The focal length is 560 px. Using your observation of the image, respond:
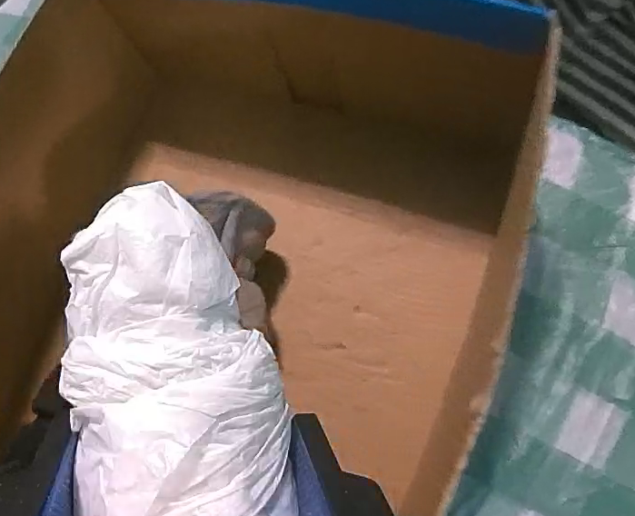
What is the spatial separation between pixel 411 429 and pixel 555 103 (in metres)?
0.356

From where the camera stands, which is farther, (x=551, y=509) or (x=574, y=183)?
(x=574, y=183)

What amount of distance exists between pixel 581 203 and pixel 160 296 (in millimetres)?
232

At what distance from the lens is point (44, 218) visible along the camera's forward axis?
10.70 inches

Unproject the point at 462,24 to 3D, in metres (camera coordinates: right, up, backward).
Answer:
(0.059, 0.088, -0.196)

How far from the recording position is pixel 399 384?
257 mm

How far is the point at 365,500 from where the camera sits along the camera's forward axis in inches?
3.67

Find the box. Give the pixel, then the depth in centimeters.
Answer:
(509, 283), 15.8 centimeters

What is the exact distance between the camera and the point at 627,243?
0.259 meters

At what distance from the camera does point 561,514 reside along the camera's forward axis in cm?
22.7

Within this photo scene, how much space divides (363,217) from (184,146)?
0.370 ft

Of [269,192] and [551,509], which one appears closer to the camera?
[551,509]

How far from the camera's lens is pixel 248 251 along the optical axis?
0.801ft

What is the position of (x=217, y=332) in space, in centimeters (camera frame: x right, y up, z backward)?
(-2.2, -1.6, -12.0)

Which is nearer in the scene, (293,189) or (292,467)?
(292,467)

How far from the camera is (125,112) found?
1.019 ft

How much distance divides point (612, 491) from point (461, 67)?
20.3 cm

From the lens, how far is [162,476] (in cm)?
9.7
